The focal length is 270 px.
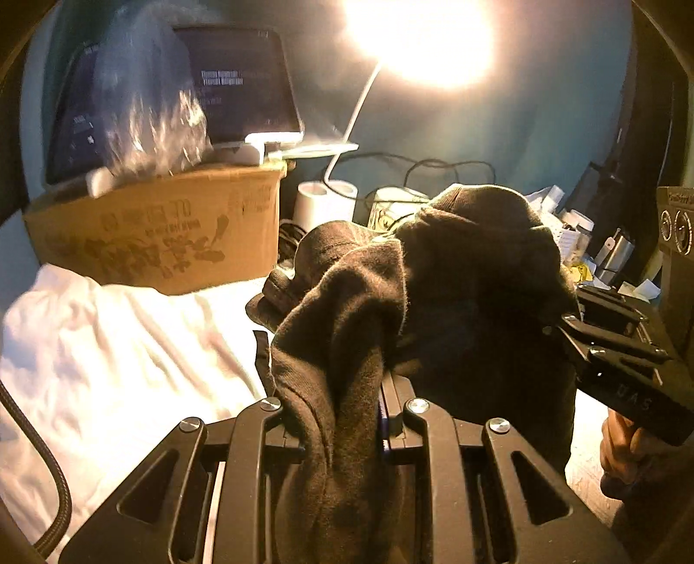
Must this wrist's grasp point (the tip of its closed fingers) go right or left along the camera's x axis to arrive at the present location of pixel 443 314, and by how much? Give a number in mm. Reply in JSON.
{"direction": "right", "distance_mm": 46}

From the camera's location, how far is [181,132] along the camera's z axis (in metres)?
0.15

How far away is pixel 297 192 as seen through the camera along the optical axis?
1.080 feet

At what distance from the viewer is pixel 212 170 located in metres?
0.18

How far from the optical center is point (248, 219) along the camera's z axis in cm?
22.8

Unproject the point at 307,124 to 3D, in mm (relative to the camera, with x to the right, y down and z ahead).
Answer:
(-38, -166, 234)

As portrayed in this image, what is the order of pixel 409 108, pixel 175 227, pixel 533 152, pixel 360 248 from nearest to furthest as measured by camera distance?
pixel 360 248
pixel 175 227
pixel 409 108
pixel 533 152

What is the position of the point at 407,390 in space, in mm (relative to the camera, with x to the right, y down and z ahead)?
(22, 36, 85)

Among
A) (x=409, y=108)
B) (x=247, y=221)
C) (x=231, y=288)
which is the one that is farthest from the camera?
(x=409, y=108)

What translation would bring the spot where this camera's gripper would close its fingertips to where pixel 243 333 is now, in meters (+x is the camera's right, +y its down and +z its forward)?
(-0.076, 0.000, 0.057)

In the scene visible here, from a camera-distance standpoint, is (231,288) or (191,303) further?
(231,288)

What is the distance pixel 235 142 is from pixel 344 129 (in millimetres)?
160

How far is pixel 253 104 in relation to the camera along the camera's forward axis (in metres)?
0.19

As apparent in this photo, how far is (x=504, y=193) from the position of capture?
103 millimetres

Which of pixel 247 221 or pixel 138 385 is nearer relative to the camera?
pixel 138 385

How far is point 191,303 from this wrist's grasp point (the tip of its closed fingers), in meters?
0.13

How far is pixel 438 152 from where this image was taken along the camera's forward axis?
347 mm

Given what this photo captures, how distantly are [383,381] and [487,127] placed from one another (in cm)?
40.2

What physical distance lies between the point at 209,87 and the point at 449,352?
276 millimetres

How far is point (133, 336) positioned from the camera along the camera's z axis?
0.477 ft

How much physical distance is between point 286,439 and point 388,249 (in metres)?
0.07

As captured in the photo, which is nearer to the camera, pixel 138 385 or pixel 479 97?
pixel 138 385

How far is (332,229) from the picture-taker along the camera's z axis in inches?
4.49

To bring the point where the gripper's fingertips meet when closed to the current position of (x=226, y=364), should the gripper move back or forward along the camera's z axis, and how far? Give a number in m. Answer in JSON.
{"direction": "forward", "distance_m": 0.039}

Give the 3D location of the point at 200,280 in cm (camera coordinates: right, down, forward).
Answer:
(-14.5, -0.6, 23.9)

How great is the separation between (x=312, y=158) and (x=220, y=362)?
0.28m

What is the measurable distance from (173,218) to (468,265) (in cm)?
21.7
